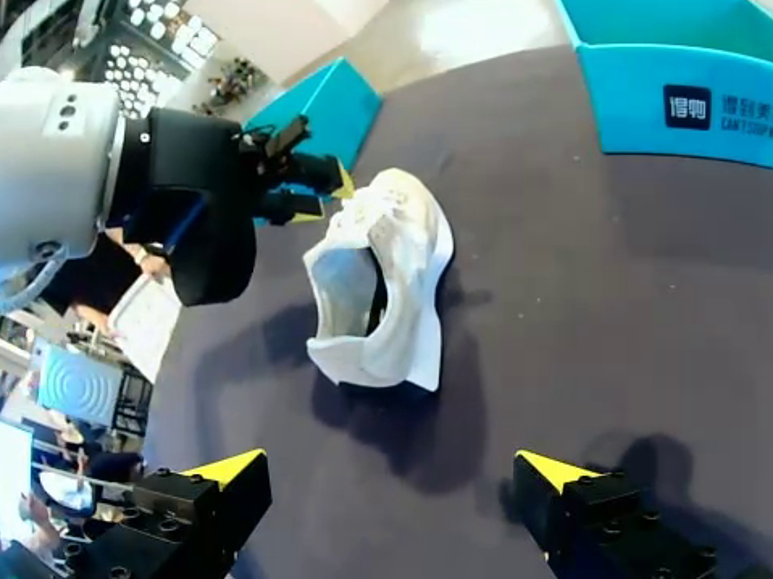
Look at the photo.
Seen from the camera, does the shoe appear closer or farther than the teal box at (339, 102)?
Closer
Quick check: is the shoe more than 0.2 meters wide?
No
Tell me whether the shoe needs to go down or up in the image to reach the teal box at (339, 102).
Up
